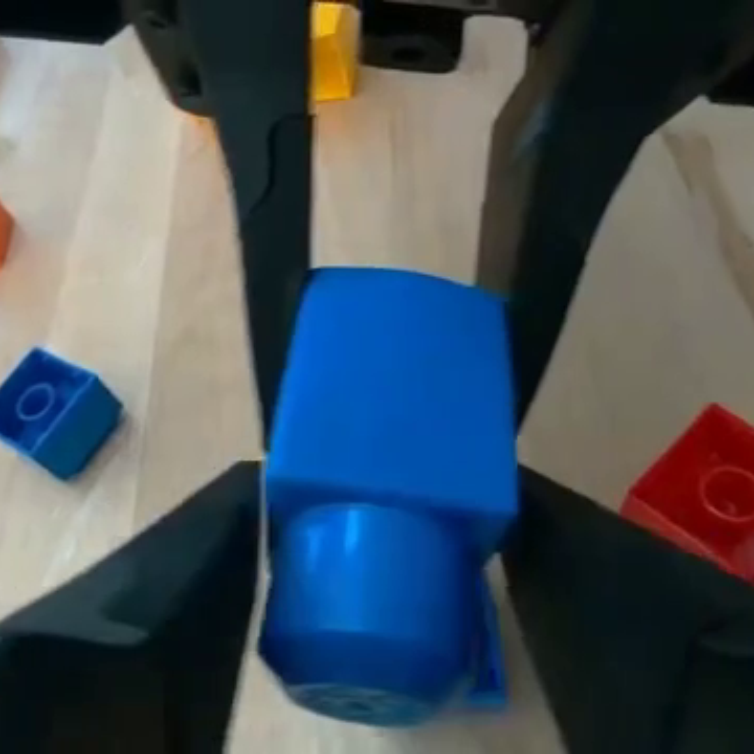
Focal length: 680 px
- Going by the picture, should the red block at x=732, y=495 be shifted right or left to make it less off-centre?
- left
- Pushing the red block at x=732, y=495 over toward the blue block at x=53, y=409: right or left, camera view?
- left
